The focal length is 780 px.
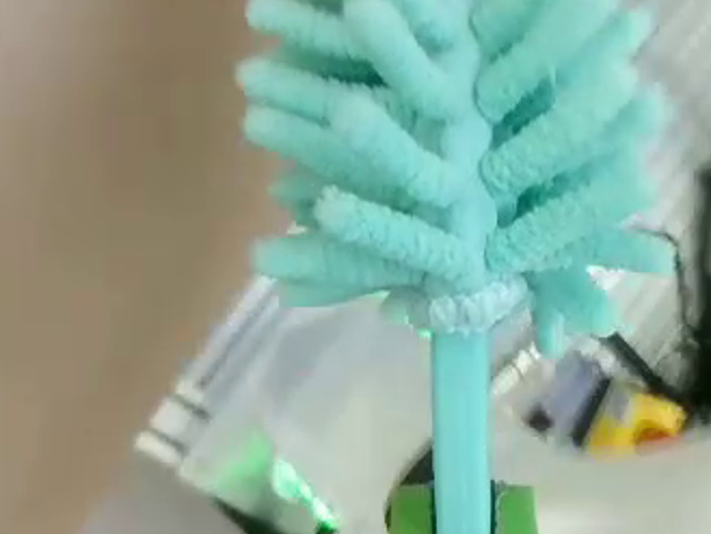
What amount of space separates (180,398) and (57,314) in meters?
0.22

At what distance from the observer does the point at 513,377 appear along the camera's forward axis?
649 millimetres

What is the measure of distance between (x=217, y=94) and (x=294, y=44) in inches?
9.96

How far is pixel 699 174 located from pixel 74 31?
1.959 ft

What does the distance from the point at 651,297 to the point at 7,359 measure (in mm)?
581

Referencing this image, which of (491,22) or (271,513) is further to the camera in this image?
(271,513)

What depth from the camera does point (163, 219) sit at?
36.8 centimetres

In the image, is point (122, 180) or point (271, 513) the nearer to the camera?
point (122, 180)

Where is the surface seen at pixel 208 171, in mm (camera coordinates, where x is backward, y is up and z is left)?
(-371, 46, 70)

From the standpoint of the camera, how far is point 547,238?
117 millimetres

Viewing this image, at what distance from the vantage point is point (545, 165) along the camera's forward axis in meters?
0.12

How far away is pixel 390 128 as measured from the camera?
111 mm

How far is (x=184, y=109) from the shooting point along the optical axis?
14.08 inches

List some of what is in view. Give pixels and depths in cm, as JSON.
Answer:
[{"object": "chenille duster", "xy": [448, 46], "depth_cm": 11.6}]

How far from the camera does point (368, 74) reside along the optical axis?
0.12 m

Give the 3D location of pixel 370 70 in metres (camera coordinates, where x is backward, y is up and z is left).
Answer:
(-0.119, 0.030, -0.002)

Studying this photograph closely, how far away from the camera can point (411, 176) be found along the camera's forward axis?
113 millimetres

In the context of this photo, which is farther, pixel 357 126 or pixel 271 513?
pixel 271 513
